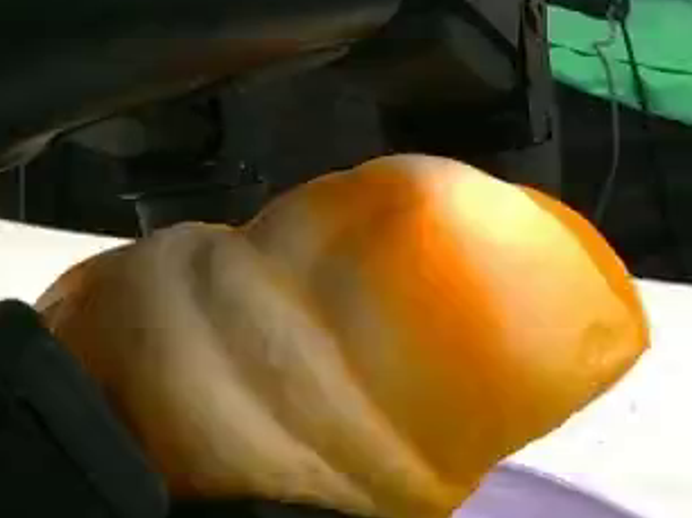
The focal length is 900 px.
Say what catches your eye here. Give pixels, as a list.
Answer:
- bread (365,335)

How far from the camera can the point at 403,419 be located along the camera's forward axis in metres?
0.100

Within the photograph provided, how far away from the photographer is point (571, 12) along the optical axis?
0.925 metres

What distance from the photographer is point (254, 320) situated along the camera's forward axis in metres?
0.100

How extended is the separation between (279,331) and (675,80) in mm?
675

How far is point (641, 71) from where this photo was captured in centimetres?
69.9

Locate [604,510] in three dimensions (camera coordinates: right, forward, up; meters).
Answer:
(0.079, 0.267, -0.077)

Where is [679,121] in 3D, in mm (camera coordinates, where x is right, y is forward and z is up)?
(266, 693, 111)

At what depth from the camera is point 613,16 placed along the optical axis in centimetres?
91.9

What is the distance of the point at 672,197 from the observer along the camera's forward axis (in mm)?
712

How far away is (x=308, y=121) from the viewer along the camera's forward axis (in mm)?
709

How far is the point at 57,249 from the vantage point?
0.470m
